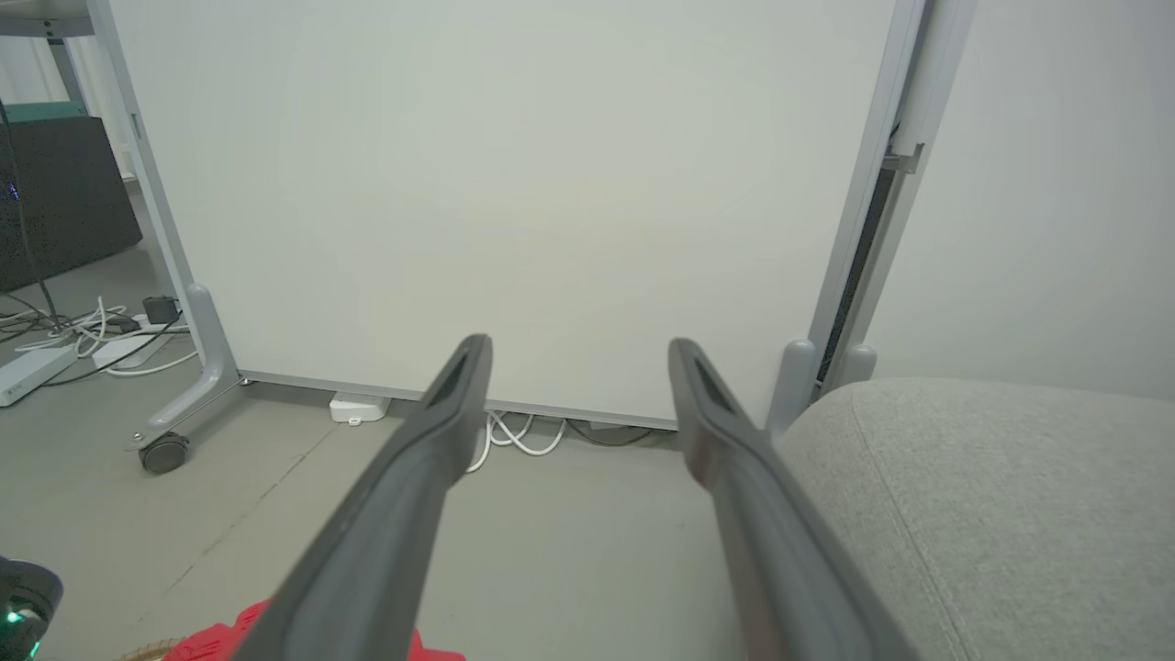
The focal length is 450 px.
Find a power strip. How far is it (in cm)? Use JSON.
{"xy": [357, 406], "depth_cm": 82.3}
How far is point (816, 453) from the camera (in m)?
0.334
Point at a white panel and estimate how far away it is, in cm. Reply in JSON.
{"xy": [514, 184], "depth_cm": 59.0}
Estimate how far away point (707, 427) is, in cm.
8.0
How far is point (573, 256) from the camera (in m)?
0.624
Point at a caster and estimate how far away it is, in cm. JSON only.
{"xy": [164, 453], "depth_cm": 69.1}
